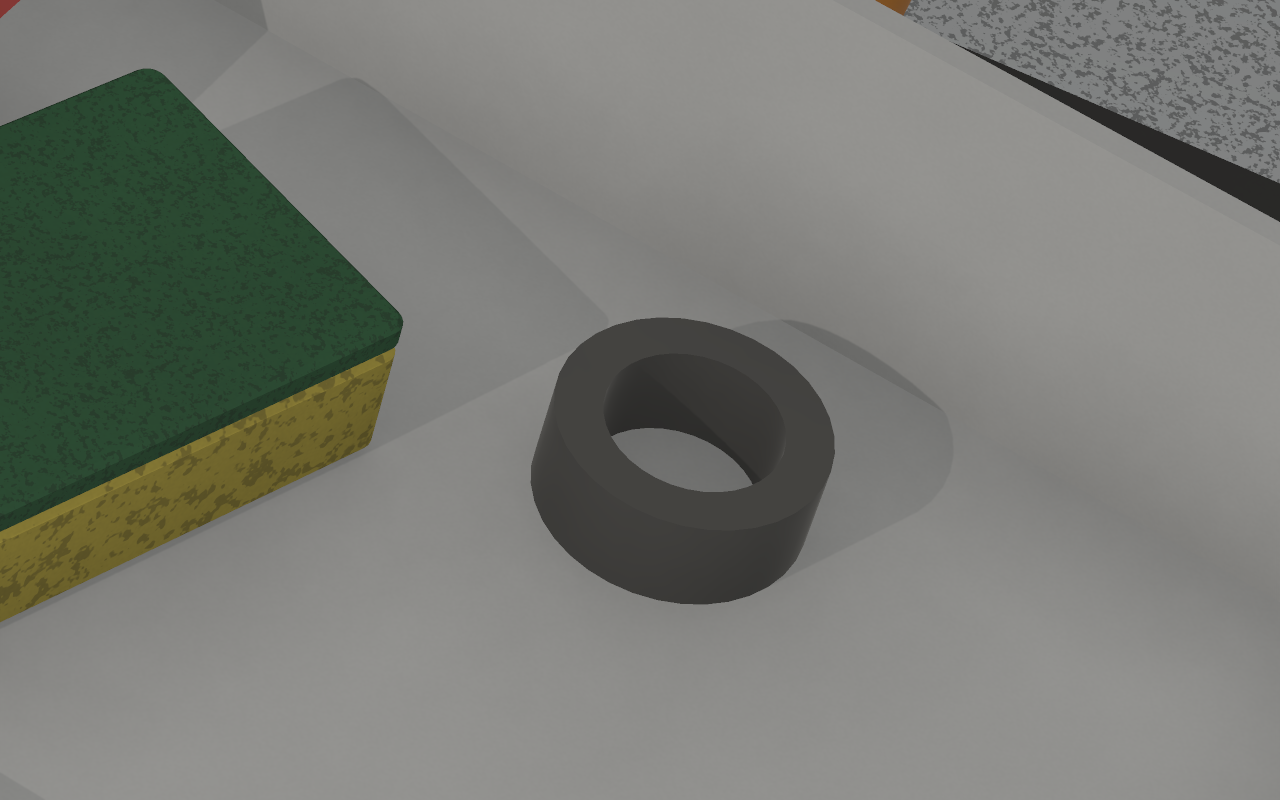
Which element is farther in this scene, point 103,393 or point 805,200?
point 805,200

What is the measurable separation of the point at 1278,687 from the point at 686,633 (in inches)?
4.15

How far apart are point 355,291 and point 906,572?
0.109 m

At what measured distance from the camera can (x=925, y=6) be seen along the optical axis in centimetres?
211.4

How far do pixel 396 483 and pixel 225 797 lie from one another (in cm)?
7.8

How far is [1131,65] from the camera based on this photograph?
6.950 ft

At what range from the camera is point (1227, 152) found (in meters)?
2.094

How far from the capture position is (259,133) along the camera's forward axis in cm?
92.4

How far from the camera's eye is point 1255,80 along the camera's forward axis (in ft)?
6.987

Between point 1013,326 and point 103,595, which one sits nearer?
point 103,595

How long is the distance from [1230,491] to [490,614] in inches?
5.27

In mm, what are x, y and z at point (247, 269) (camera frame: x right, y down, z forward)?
(-65, -22, 855)

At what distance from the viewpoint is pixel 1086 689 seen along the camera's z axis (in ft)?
2.874

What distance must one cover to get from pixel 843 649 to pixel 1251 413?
8.2cm

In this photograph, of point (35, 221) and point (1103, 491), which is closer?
point (35, 221)

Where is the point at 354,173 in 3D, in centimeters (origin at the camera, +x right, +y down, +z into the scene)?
(-5.1, -4.1, 92.3)

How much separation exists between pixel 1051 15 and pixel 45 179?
1.304 meters

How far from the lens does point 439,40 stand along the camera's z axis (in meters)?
0.924

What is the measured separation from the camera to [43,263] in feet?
2.773

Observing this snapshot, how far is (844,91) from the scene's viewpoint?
0.884 m

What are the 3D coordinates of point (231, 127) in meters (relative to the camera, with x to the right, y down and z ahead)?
(-0.074, -0.049, 0.924)
